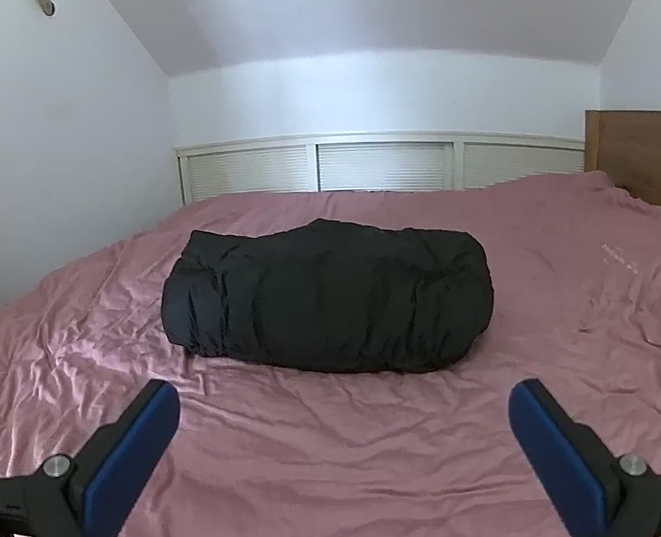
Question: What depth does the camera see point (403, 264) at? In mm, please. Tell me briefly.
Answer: Along the camera's viewing axis, point (403, 264) is 631 millimetres out.

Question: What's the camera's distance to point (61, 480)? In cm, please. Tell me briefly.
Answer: The camera is separated from point (61, 480) by 5.9 centimetres.

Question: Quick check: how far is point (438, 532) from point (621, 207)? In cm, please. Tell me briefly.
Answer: Taking depth into account, point (438, 532) and point (621, 207) are 125.1 centimetres apart.

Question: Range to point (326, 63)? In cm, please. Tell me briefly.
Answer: The distance between the lens and point (326, 63) is 172.4 centimetres.

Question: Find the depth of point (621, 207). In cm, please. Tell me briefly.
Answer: The camera sees point (621, 207) at a depth of 106.3 centimetres.

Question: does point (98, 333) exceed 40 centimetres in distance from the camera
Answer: Yep.

